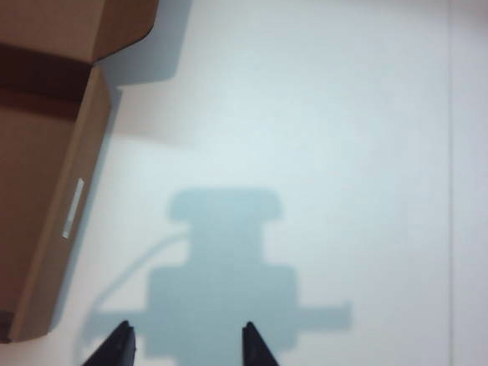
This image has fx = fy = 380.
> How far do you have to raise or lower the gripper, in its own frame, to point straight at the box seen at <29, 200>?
3.2 inches down.
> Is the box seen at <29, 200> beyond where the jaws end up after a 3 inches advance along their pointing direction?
Yep.
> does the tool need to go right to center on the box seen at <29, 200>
Nope.
